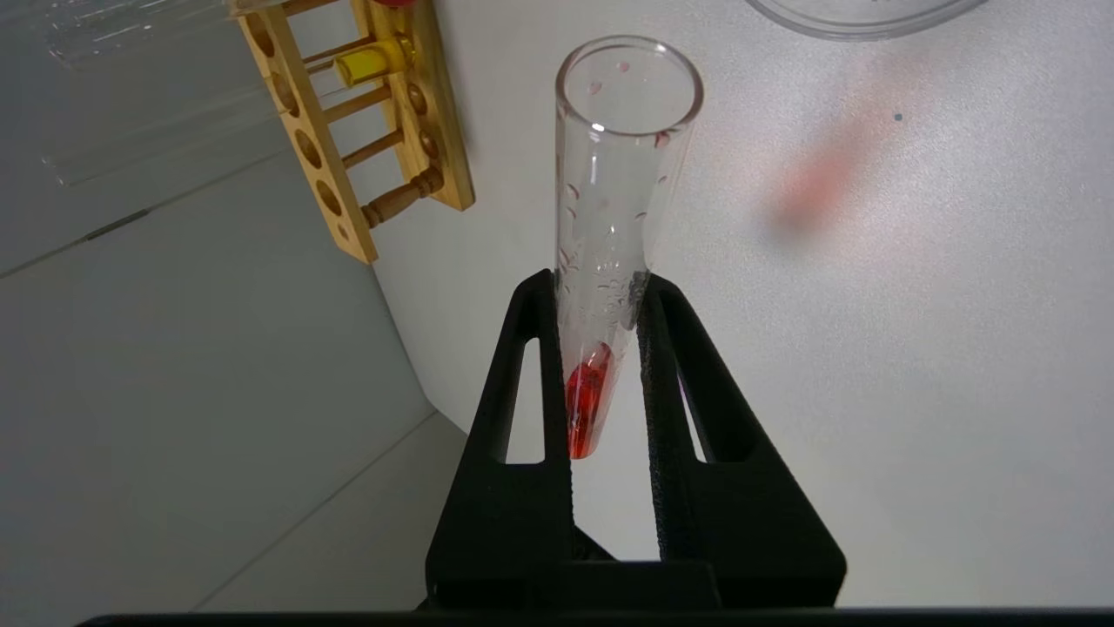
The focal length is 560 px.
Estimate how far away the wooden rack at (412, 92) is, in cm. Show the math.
True size ~ 9.4 cm
Edges: (293, 144), (449, 79)
Size in pixels = sqrt((449 - 293)**2 + (144 - 79)**2) = 169 px
Depth = focal length * true size / size in pixels = 560 * 9.4 / 169 = 31.1 cm
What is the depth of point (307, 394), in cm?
62.9
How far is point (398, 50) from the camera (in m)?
0.31
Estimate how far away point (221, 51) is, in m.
0.43
